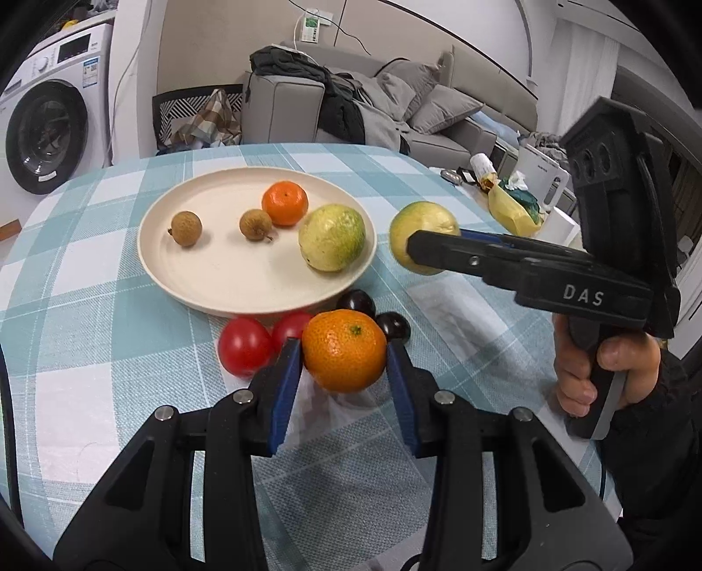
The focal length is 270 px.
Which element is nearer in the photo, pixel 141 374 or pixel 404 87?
pixel 141 374

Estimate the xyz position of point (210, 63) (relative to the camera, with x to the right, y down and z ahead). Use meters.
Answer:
(-0.718, -1.150, 0.991)

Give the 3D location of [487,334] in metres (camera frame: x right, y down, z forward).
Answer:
(0.122, 0.050, 0.201)

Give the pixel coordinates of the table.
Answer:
(87, 307)

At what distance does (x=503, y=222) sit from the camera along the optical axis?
0.574 metres

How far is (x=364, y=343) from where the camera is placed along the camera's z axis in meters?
0.113

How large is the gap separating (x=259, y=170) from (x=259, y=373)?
23.8 centimetres

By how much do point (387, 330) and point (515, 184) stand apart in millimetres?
728

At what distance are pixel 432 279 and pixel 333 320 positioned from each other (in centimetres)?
14.7

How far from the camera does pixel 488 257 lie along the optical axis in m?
0.115

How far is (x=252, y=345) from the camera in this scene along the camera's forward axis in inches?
4.96

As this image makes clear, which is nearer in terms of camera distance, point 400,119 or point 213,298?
point 213,298

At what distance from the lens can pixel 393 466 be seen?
4.60 inches

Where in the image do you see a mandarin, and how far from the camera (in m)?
(344, 349), 0.110 m

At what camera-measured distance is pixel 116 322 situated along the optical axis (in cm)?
13.4

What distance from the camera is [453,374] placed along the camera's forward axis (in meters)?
0.168

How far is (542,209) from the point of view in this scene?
0.641 m

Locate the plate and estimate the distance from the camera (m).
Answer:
(197, 281), 0.173 m

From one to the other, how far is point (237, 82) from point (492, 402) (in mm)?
1695

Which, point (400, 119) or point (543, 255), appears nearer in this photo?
point (543, 255)
